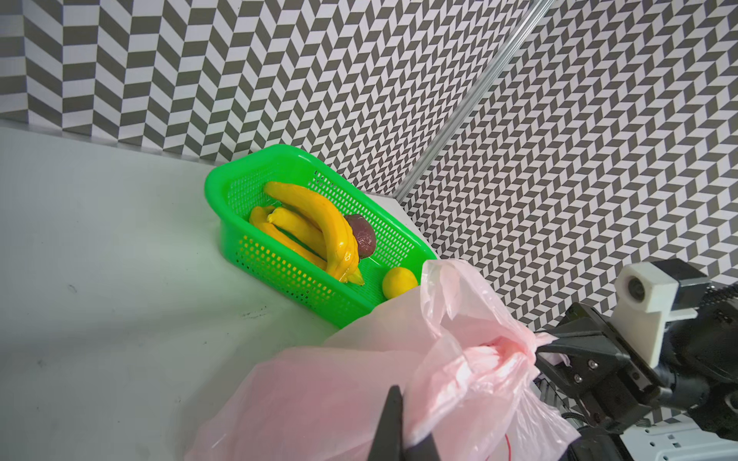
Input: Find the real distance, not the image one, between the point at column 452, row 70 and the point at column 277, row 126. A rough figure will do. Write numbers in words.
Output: forty-seven centimetres
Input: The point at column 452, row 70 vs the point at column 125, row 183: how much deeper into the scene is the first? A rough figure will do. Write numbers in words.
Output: thirty-four centimetres
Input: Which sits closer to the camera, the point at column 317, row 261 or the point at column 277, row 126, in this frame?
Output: the point at column 317, row 261
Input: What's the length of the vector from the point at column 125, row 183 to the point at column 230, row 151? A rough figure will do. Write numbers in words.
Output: nineteen centimetres
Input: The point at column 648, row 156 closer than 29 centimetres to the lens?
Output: no
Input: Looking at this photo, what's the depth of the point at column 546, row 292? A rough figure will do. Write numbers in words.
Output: seventy-three centimetres
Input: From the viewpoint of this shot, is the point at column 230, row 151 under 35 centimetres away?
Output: no
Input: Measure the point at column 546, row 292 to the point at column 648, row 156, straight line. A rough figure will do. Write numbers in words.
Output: thirty-eight centimetres
